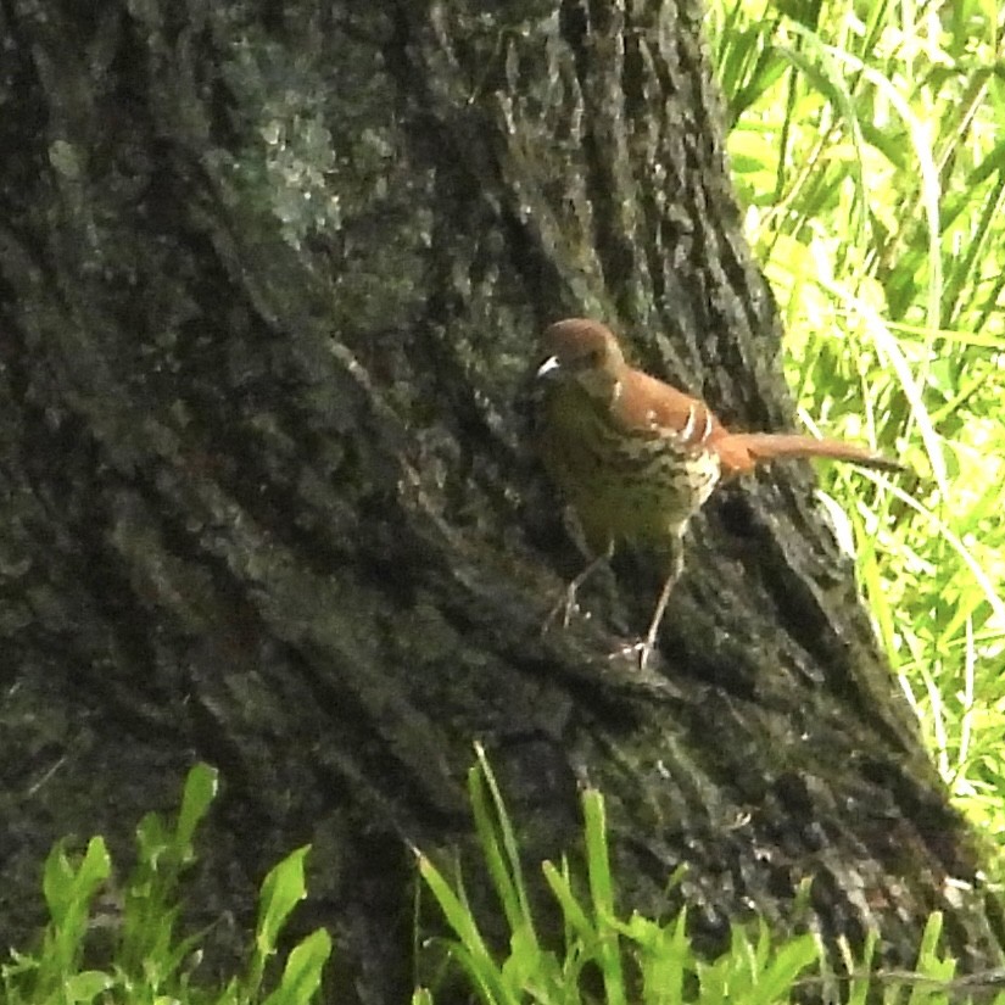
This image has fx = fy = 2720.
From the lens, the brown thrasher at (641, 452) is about 1.25 m away.
